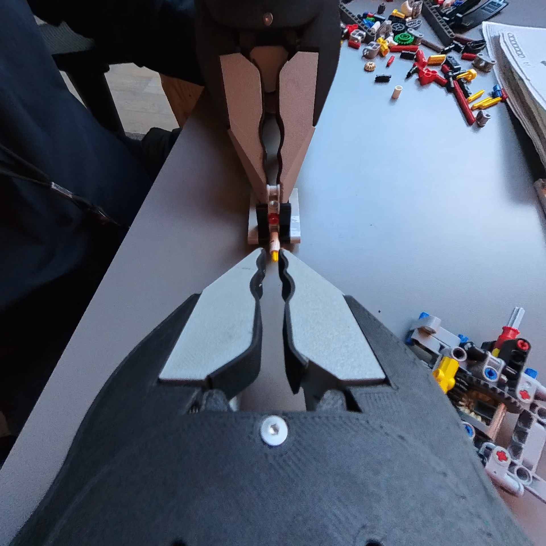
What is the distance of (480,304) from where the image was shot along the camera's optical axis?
0.160 metres

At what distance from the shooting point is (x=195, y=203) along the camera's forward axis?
20.2 cm

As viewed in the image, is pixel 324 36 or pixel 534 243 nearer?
pixel 324 36

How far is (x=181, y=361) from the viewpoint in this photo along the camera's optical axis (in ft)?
0.225

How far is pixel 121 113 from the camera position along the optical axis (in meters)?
1.321

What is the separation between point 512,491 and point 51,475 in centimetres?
23.7

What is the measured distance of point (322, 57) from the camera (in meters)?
0.147

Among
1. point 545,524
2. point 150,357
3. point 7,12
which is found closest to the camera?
point 150,357

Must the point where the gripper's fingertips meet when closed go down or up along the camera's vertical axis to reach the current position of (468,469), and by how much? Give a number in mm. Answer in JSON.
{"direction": "down", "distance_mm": 55}

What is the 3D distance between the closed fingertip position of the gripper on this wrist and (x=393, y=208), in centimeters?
11.7

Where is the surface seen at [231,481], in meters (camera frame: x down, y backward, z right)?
(0.039, -0.043, -0.008)

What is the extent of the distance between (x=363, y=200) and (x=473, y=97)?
179mm

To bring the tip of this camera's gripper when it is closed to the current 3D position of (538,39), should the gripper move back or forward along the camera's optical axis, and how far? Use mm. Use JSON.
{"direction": "forward", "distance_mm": 116}

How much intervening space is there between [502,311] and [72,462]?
22.8 centimetres

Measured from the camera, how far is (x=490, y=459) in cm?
10.7

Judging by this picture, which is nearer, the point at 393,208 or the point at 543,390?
the point at 543,390

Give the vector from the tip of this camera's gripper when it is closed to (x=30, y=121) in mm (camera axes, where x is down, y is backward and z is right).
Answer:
(-108, -30, -194)

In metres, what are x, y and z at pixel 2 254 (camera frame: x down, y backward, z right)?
(-0.015, -0.183, -0.216)

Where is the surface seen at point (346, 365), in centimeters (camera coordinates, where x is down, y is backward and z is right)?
(2.7, -6.8, 2.2)

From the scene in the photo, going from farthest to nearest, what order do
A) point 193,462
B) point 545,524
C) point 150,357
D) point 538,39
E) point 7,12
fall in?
point 538,39 > point 7,12 > point 545,524 > point 150,357 > point 193,462

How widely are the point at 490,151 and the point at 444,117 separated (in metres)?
0.057

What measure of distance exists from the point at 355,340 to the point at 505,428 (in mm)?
139

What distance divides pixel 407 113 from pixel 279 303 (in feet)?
0.790

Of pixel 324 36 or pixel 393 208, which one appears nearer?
pixel 324 36

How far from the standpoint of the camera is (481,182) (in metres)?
0.199

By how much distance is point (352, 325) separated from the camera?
0.082 metres

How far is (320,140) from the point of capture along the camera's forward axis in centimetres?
22.7
